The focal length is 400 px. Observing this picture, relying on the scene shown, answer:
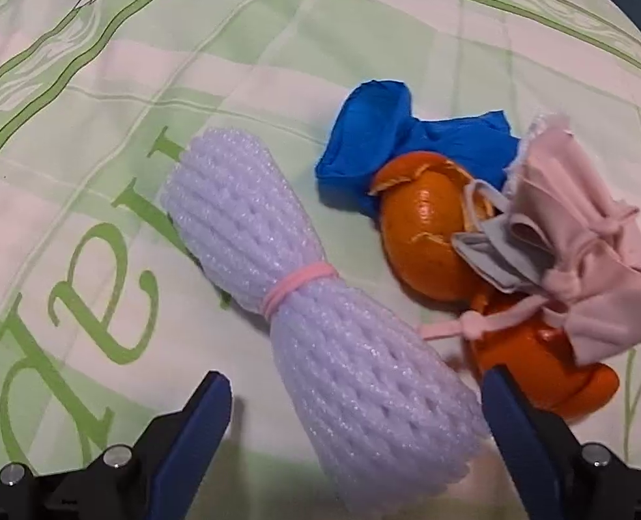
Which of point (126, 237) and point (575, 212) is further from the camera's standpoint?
point (126, 237)

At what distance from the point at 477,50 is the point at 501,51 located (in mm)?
25

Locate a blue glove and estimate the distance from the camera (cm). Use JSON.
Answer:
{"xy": [389, 134], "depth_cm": 16.8}

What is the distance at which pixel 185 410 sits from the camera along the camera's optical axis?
0.093 m

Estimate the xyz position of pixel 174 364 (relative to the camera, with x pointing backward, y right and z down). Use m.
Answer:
(-0.135, -0.053, 0.037)

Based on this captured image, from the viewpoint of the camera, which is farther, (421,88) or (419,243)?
(421,88)

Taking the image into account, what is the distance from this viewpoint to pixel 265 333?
145 millimetres

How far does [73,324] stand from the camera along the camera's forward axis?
0.133 meters

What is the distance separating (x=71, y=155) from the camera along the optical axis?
17.9 cm

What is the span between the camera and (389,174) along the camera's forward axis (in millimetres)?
149

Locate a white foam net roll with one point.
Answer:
(316, 310)

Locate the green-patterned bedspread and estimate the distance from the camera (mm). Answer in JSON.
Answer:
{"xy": [94, 88], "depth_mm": 209}

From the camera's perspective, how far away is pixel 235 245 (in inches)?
5.29

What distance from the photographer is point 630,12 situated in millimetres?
861

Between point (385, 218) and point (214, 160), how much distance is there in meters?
0.070

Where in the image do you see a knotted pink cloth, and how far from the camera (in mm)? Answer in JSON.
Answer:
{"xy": [583, 245], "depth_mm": 98}

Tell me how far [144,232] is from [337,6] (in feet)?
0.766

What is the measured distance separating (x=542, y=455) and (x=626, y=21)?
2.001 ft

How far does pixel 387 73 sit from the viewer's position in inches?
9.14

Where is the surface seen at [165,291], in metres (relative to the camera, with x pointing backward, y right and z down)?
(-0.148, -0.061, 0.012)

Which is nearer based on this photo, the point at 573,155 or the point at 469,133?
the point at 573,155
